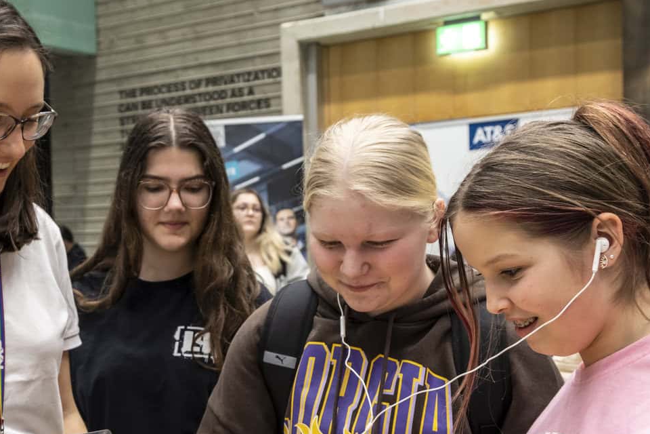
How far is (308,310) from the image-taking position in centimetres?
173

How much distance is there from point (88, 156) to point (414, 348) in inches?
270

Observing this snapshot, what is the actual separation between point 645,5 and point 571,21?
0.45 meters

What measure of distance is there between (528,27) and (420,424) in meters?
5.27

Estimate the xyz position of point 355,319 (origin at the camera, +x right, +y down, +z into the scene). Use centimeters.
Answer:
(5, 18, 169)

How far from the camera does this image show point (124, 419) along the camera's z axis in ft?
7.76

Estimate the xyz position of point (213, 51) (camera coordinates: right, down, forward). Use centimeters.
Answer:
(-89, -130, 748)

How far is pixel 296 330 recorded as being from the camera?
171cm

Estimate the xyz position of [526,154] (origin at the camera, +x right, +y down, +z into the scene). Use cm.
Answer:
(23, -7, 114)

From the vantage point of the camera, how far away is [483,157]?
3.96 feet

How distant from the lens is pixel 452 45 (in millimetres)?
6591

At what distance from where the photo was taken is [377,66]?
6943mm

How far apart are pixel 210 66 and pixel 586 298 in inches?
261

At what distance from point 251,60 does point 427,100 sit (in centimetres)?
142

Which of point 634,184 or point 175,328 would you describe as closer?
point 634,184

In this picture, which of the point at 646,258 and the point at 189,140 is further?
the point at 189,140

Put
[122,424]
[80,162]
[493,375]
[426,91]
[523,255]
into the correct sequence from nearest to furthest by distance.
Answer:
[523,255] → [493,375] → [122,424] → [426,91] → [80,162]

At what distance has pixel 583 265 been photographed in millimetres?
1107

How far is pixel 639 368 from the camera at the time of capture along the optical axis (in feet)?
3.57

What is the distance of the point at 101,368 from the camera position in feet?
7.87

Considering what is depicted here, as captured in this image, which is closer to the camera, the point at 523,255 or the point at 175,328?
the point at 523,255

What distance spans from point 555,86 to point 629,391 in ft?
18.0

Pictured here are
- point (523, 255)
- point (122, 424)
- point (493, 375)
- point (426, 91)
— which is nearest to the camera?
point (523, 255)
